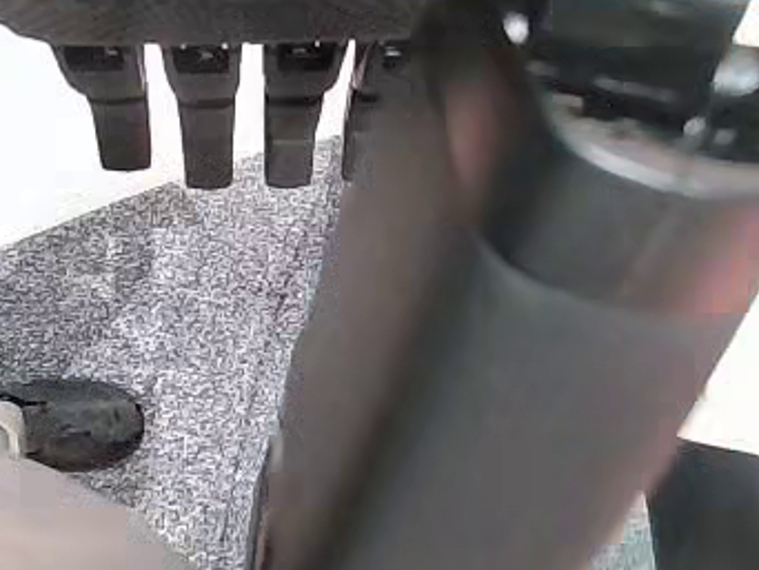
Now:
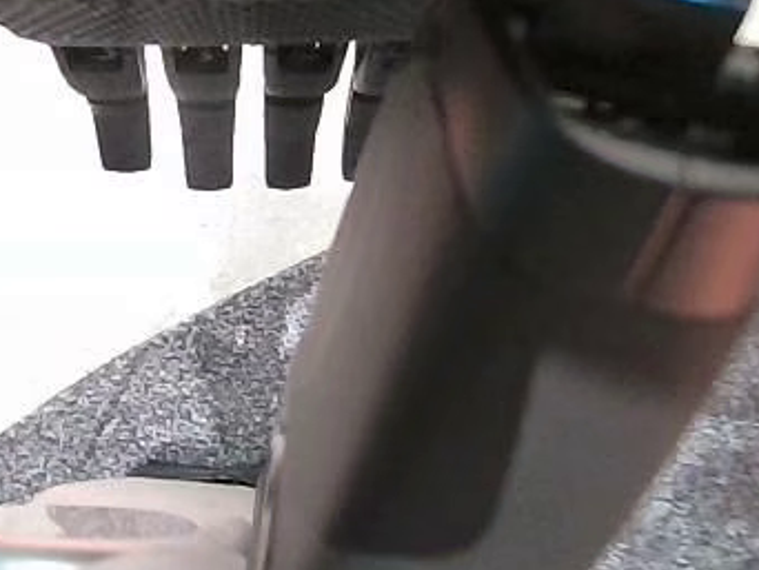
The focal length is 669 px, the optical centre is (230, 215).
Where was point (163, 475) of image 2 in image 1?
out of view
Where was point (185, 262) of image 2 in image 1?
out of view
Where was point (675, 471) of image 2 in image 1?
hidden
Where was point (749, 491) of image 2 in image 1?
hidden
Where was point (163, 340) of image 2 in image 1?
out of view
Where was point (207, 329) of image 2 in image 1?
out of view
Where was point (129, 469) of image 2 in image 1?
out of view
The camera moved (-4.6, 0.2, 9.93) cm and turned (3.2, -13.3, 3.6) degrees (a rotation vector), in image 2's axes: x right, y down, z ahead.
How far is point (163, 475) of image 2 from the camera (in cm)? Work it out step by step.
Same point in image 1: out of view, so can't triangulate
Depth by eye ≈ 48.5 cm
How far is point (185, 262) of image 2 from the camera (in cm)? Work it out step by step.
Same point in image 1: out of view, so can't triangulate
Depth by eye ≈ 52.7 cm
